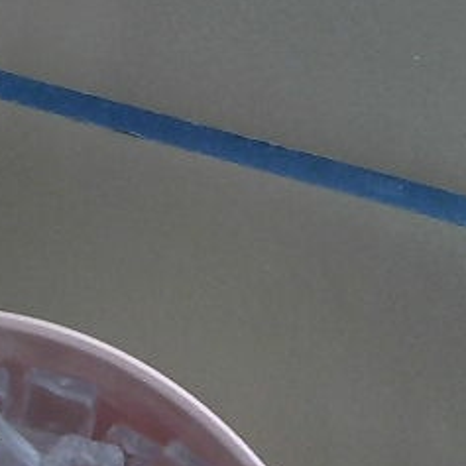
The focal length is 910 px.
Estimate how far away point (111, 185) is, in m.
0.316
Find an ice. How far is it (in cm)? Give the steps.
Pixel: (59, 404)
Endpoints: (22, 396), (94, 413)
Span in pixels = √((94 − 22)² + (413 − 396)²) = 74 px
True span ≈ 2.1 cm
Depth = focal length × true span / span in pixels = 910 × 2.1 / 74 = 25.8 cm
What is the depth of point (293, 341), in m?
0.307
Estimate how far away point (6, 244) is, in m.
0.315
